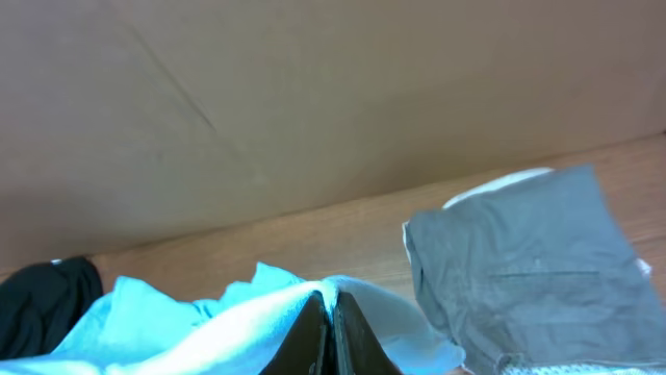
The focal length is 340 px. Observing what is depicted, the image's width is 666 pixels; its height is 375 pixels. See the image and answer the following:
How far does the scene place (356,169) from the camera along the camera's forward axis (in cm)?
56.7

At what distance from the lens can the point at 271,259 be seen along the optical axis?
629mm

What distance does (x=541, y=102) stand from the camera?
18.59 inches

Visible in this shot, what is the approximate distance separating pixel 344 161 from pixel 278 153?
0.355ft

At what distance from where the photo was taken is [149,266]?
709 millimetres

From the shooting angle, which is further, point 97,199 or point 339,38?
point 97,199

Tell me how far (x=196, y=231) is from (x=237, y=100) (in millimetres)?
378

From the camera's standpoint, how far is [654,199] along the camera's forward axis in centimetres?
49.4

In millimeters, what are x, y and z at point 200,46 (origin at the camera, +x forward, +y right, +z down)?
(364, -141, -151)

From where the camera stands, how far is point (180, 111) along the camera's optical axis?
43.3 cm

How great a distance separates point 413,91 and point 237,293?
447 millimetres

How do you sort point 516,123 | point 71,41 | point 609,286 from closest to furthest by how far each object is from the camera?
1. point 71,41
2. point 609,286
3. point 516,123

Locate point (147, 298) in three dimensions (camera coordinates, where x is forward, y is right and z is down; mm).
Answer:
(645, -352, 216)

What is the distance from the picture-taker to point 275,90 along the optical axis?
41.9cm

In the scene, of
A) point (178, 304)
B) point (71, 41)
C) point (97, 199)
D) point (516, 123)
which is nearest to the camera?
point (71, 41)

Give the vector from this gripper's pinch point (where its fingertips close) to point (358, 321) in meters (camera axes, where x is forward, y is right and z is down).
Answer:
(-0.022, 0.006, -0.006)

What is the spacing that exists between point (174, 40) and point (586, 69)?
501 mm

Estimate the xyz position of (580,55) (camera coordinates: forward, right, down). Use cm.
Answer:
(41.2, 30.8, -16.1)

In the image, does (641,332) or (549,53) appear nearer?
(641,332)

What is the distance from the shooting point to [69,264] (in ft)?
2.484

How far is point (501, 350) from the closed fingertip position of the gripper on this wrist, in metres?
0.325

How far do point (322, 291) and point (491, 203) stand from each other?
435 mm

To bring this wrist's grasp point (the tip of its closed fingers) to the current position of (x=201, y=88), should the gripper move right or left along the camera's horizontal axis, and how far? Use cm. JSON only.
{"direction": "left", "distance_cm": 15.5}

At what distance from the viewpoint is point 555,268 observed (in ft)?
1.373

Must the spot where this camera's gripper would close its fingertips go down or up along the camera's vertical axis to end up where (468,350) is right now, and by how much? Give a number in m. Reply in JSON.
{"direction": "down", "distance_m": 0.144}

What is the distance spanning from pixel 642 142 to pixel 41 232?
43.34 inches
